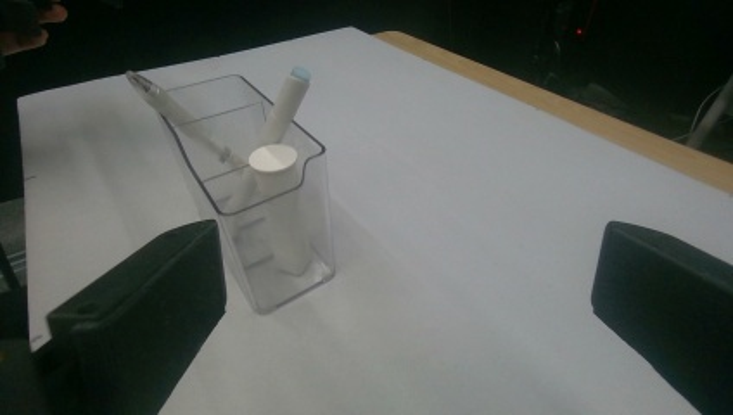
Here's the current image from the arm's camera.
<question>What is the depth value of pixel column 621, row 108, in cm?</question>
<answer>Pixel column 621, row 108 sits about 183.0 cm away.</answer>
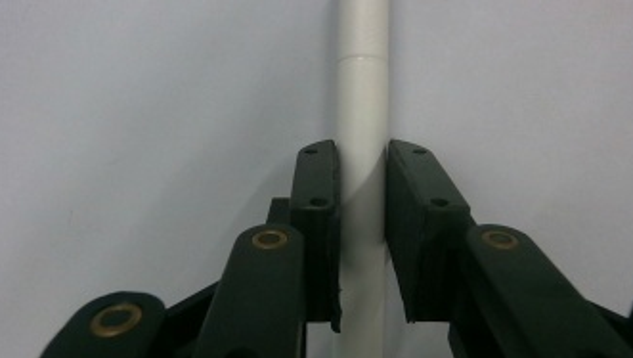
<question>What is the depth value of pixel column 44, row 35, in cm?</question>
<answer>Pixel column 44, row 35 sits about 12.4 cm away.</answer>
